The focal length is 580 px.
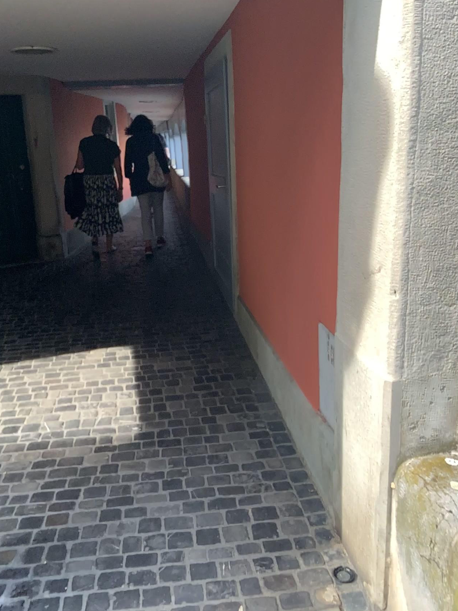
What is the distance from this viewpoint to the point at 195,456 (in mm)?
2709

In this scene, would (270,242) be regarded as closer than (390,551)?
No

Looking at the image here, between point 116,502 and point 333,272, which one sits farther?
point 116,502

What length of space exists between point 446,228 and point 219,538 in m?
1.40

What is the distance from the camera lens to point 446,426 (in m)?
1.64

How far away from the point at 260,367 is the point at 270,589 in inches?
70.1

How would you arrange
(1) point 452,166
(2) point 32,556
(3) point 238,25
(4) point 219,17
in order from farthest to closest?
(4) point 219,17 → (3) point 238,25 → (2) point 32,556 → (1) point 452,166

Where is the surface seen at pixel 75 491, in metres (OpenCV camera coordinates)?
(-0.65, 0.79, 2.46)

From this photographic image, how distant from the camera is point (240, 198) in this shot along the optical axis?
394cm

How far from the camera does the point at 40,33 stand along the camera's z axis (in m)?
4.07

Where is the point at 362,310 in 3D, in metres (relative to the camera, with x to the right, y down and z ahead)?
(0.40, 0.01, 1.72)

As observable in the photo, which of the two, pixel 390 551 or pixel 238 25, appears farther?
pixel 238 25

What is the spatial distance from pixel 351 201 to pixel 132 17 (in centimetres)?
269

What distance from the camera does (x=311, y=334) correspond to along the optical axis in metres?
2.36

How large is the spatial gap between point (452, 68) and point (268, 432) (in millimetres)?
1985

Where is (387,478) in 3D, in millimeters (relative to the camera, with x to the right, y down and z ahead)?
(455, 496, 1659)

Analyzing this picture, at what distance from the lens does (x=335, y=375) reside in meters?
2.15

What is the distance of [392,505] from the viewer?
1631 mm

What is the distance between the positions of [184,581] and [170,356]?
208cm

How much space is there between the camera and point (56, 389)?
3.48 m

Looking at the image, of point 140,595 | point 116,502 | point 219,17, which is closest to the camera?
point 140,595

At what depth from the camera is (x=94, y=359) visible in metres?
3.92

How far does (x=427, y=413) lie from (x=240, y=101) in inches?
105
